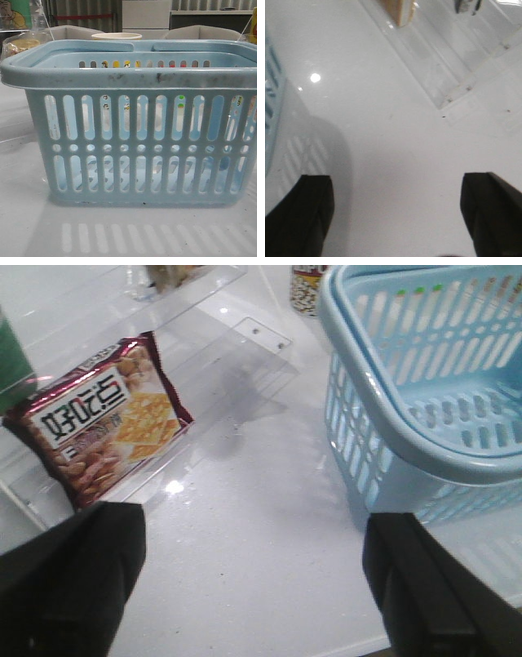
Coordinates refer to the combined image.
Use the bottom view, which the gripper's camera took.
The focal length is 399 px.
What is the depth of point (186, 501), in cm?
41.1
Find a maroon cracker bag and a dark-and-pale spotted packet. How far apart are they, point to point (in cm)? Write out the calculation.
Maroon cracker bag: pixel (102, 421), depth: about 35.8 cm
Dark-and-pale spotted packet: pixel (309, 288), depth: about 55.5 cm
Gap in the image plane: about 28.4 cm
Depth gap = 55.5 - 35.8 = 19.7 cm
Straight-line distance = sqrt(gap in the image plane^2 + depth gap^2) = sqrt(28.4^2 + 19.7^2) = 34.6 cm
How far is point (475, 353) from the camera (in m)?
0.475
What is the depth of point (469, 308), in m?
0.424
